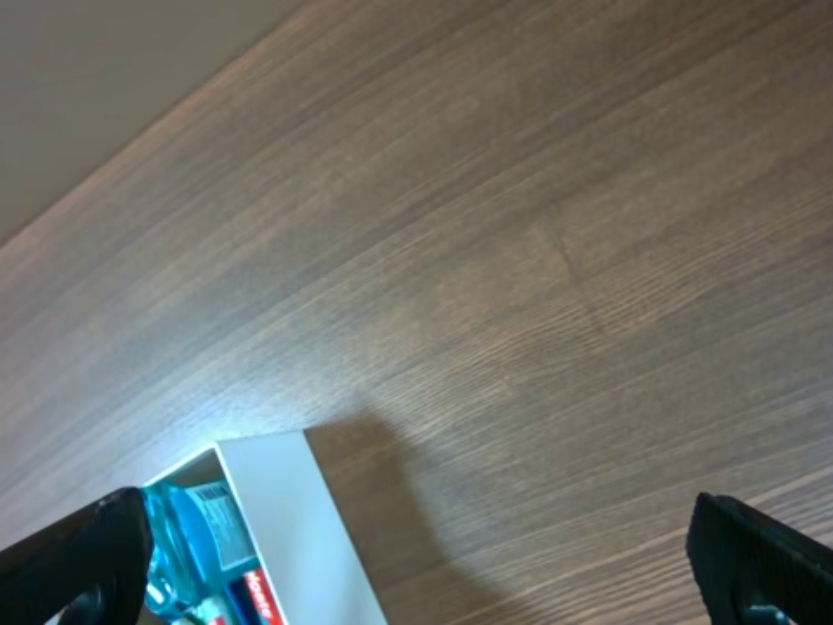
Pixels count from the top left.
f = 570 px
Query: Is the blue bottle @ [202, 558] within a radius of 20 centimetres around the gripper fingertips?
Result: nope
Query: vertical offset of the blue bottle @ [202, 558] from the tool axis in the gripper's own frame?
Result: down: 20.2 centimetres
